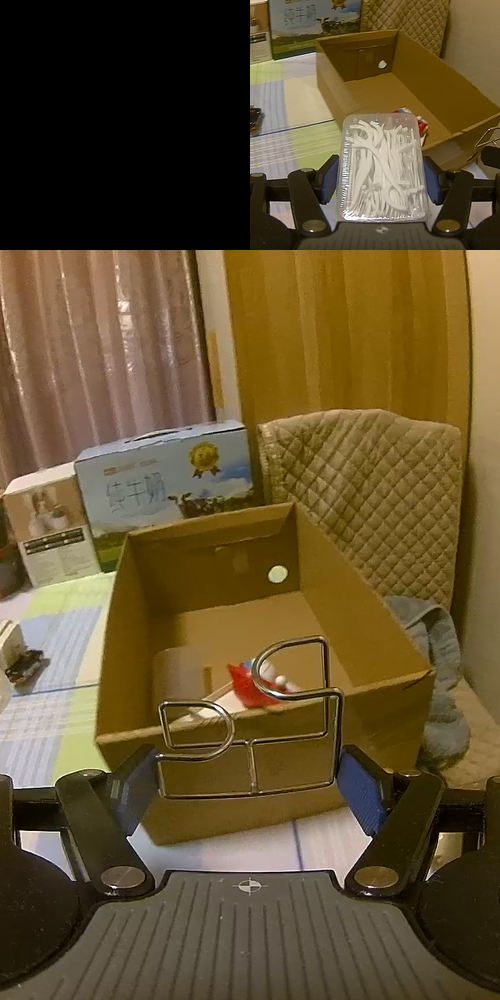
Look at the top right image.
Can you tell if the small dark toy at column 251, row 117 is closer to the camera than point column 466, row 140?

no

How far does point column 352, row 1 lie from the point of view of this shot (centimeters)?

60 cm.

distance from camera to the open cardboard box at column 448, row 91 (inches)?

About 18 in from the camera.

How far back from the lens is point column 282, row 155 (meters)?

About 0.39 m.

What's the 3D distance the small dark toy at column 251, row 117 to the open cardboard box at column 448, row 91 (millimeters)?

Roughly 404 mm in a straight line.

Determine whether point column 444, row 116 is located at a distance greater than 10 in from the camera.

yes

